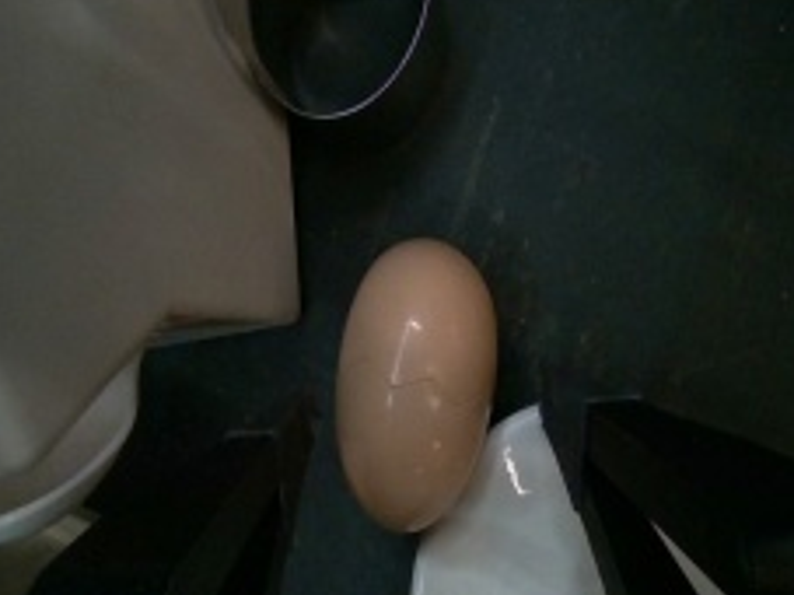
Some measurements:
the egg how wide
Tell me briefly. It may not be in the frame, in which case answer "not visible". About 1.8 inches, judging by the image.
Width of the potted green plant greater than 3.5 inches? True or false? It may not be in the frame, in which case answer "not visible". not visible
